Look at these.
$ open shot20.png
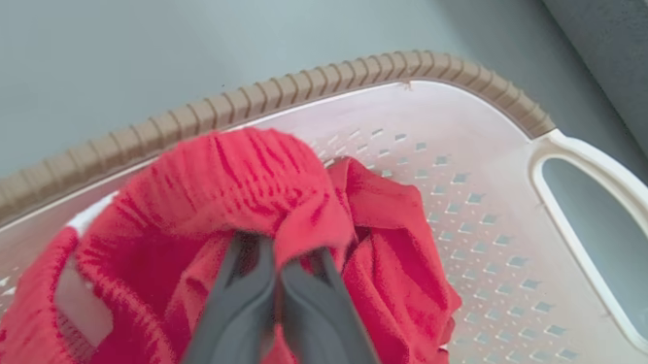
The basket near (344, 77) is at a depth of 17.5 cm.
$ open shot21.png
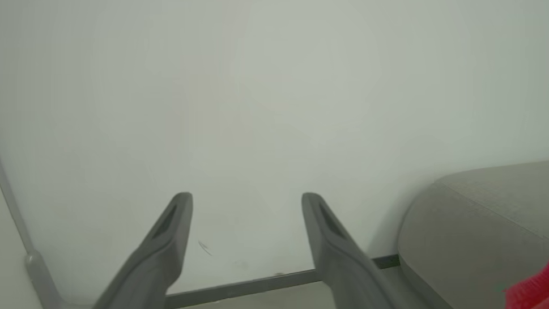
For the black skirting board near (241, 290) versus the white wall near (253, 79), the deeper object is the black skirting board.
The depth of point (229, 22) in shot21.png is 47.3 cm.
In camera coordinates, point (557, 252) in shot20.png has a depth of 23.1 cm.
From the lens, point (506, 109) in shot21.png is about 72.0 cm away.
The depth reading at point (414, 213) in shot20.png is 23.3 cm.
